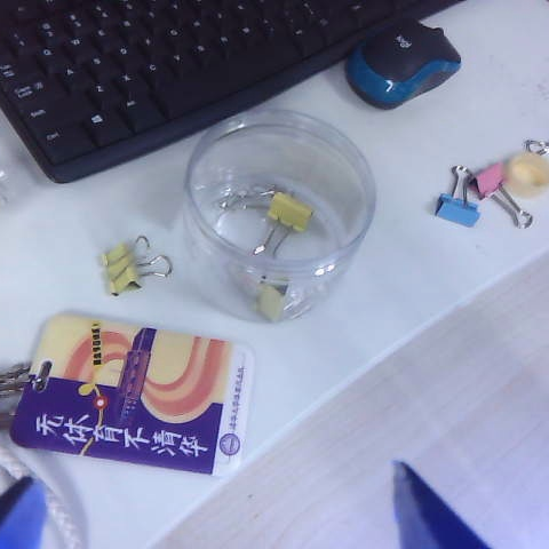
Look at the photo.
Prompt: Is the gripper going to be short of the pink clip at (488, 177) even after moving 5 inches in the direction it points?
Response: yes

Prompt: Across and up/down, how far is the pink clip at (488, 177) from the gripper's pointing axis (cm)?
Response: To line the gripper up with the pink clip at (488, 177) in its own frame, it should move 16 centimeters right and 4 centimeters down.

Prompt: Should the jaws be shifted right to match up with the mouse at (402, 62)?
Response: yes

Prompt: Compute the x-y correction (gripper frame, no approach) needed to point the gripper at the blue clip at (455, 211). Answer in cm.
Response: The gripper should go 13 centimeters right and 5 centimeters down.

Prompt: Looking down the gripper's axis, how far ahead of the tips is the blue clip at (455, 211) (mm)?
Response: About 260 millimeters along the axis.

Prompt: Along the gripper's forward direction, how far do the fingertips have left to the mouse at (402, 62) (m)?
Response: Close to 0.33 meters.

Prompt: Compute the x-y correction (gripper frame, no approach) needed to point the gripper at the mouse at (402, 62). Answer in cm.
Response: The sideways and vertical offset from the gripper's axis to the mouse at (402, 62) is 10 centimeters right and 3 centimeters up.

